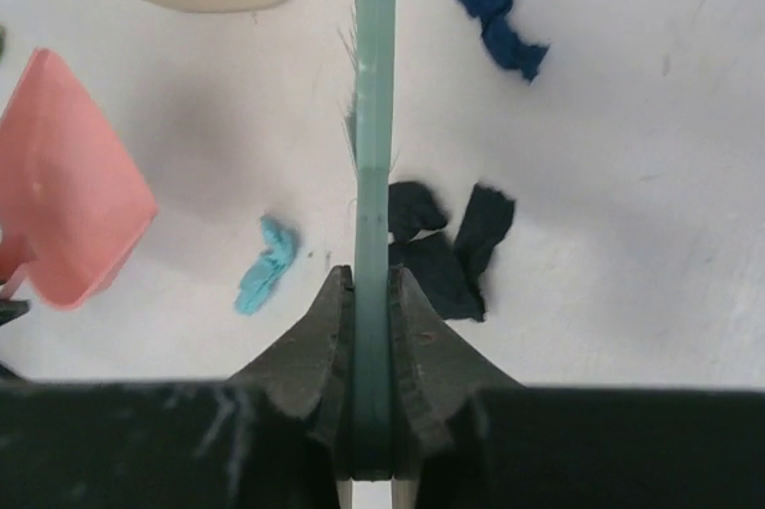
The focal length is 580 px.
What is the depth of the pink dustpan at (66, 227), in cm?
39.7
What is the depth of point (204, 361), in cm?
49.7
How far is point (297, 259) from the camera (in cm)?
45.7
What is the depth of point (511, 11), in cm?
38.3
